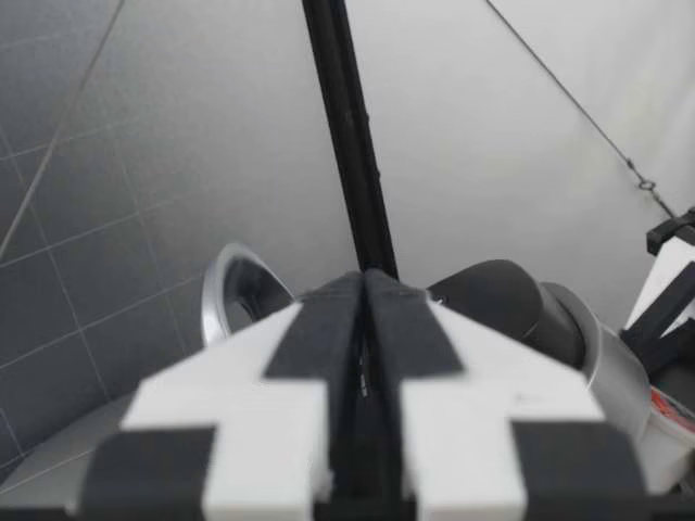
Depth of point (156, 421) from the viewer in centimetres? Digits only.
6.2
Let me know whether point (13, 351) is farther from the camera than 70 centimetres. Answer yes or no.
No.
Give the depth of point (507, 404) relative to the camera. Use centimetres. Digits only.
6.4
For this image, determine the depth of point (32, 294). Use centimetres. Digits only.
35.4
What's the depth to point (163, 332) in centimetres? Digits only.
40.2
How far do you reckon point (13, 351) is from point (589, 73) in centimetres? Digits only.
50.2
